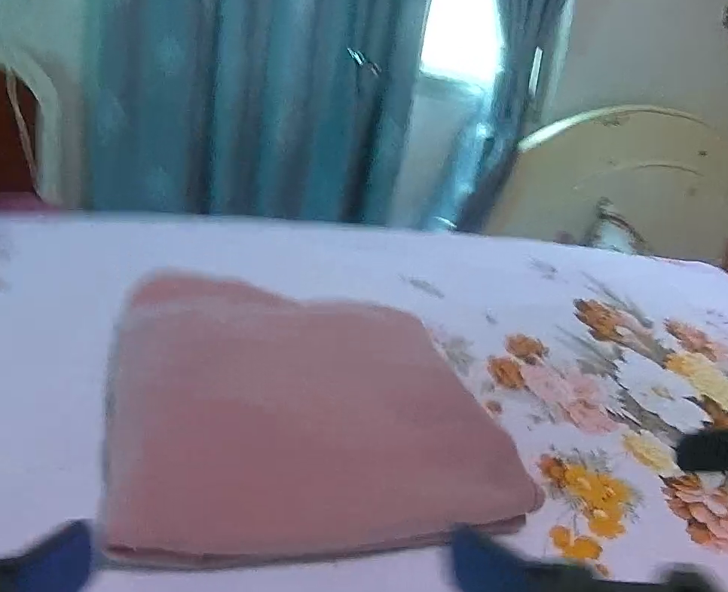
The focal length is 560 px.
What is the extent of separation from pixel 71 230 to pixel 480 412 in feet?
1.665

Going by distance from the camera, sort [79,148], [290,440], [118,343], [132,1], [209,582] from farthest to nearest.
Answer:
1. [79,148]
2. [132,1]
3. [118,343]
4. [290,440]
5. [209,582]

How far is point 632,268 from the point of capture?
2.944 feet

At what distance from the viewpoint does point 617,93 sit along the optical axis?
66.80 inches

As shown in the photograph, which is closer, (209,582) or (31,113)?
(209,582)

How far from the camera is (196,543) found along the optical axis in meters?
0.240

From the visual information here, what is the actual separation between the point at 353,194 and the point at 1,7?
1.122m

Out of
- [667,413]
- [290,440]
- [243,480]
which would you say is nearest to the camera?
[243,480]

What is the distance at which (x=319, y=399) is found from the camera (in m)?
0.370

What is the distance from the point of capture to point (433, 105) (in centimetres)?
159.2

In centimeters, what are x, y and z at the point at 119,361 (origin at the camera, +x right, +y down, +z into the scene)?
(-17.3, 4.3, 36.9)

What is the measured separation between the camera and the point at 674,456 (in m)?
0.421

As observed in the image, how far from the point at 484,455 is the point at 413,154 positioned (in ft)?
4.528

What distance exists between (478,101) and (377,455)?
147.5cm

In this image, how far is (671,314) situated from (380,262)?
1.496ft

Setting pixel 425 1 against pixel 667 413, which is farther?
pixel 425 1

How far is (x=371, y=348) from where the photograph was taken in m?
0.434

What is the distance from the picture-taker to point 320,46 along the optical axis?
1.365 meters

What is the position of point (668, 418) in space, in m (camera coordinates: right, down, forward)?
(0.304, 0.105, 0.483)

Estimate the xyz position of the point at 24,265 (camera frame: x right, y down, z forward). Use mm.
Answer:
(-345, -44, 501)

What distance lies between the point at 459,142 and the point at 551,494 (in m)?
1.434

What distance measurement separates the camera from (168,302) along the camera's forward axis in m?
0.457

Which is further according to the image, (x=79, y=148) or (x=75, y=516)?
(x=79, y=148)
